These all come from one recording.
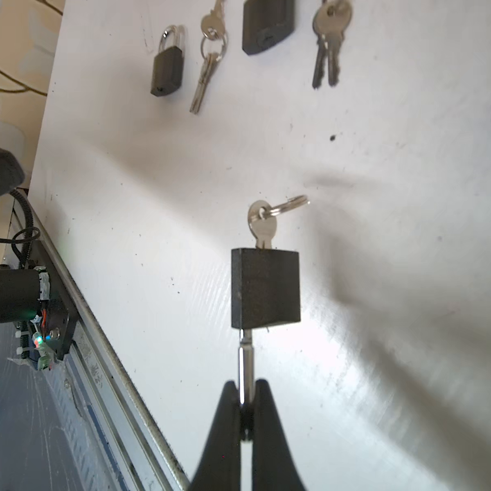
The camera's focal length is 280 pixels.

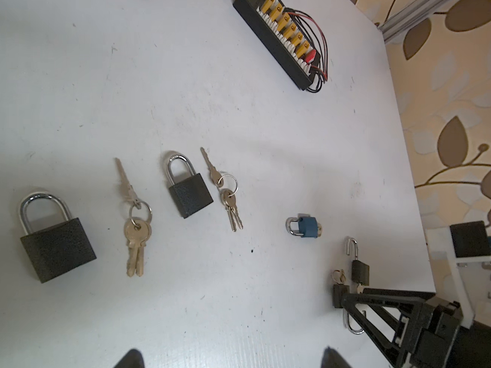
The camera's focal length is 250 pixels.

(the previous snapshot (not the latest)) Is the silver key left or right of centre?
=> Right
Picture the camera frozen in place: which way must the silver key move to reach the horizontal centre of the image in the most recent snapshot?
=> Right
